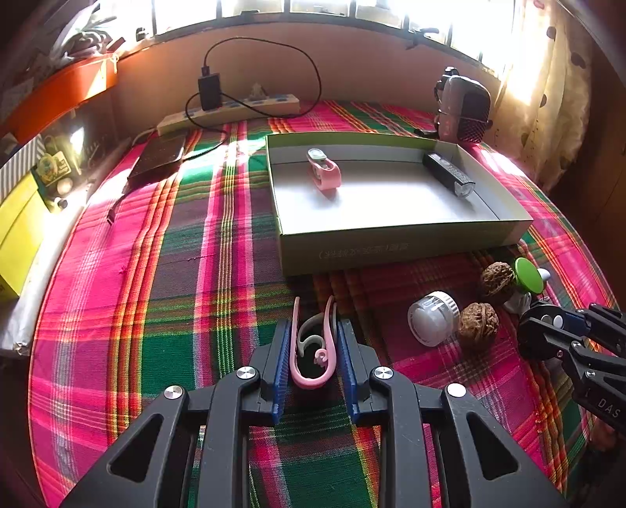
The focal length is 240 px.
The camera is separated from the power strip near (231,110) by 328mm.
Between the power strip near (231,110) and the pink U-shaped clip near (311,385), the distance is 413mm.
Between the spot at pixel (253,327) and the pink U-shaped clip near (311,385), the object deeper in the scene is the spot at pixel (253,327).
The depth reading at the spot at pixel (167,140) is 282mm.
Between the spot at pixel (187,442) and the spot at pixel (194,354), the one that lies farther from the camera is the spot at pixel (194,354).
